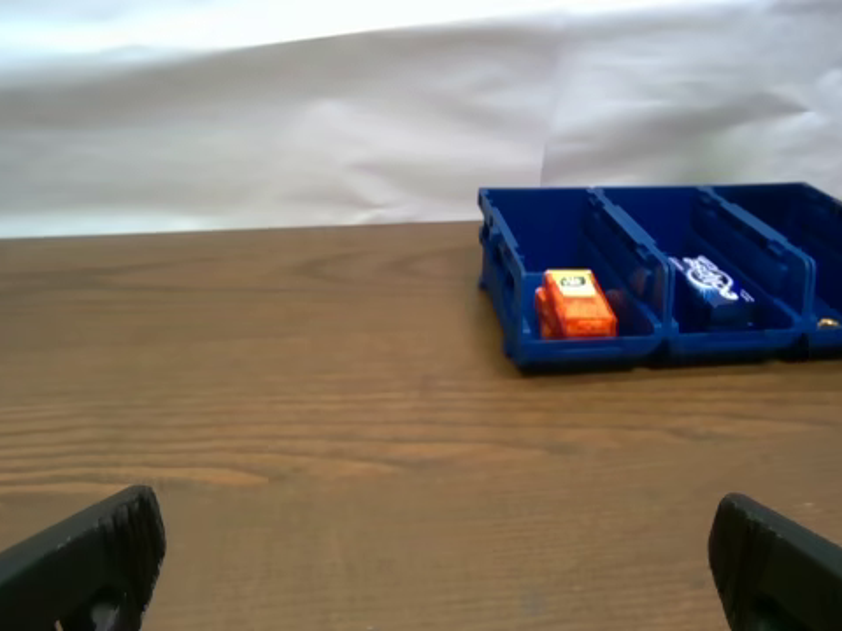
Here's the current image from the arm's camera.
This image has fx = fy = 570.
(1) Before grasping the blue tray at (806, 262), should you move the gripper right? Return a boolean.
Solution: True
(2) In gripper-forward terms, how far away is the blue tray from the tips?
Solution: Looks like 30 cm.
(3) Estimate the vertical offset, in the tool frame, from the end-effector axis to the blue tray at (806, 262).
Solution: It's 6 cm down in the gripper's frame.
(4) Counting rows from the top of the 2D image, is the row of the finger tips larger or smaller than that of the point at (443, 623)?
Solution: The row number is smaller for the finger tips.
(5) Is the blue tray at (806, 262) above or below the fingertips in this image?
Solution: The blue tray at (806, 262) appears above the fingertips in the image.
